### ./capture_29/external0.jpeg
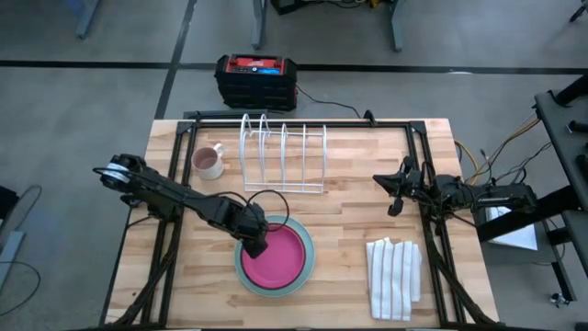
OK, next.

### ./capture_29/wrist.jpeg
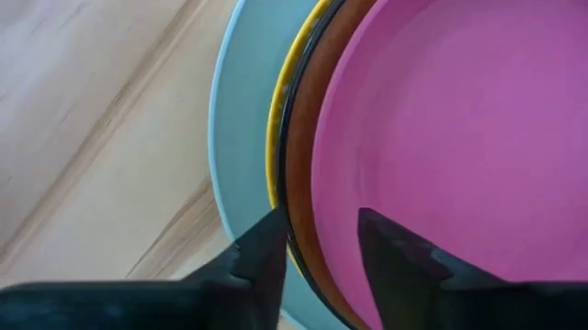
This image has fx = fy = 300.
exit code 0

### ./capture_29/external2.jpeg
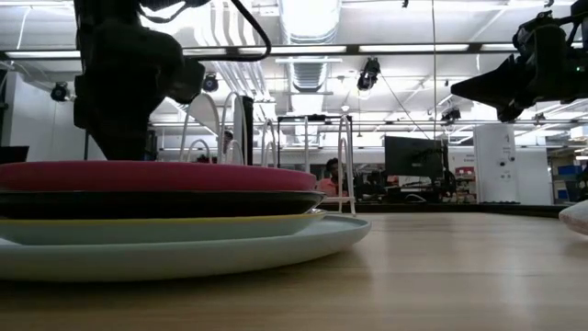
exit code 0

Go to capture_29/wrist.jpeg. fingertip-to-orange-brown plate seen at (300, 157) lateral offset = left by 0.3 inches
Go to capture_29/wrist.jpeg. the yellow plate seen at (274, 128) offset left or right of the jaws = left by 0.7 inches
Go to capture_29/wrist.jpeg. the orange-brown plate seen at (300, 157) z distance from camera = 4.6 inches
